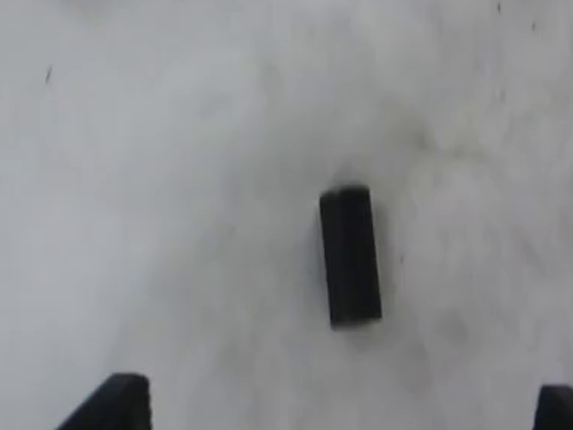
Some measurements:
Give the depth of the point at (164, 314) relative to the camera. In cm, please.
25.8 cm
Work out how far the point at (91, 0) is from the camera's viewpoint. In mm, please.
271 mm
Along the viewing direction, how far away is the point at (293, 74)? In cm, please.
27.0 cm
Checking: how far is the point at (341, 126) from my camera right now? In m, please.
0.267 m
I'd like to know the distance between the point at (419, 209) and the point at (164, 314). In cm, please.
9.5 cm
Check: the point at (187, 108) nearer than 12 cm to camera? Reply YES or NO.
NO
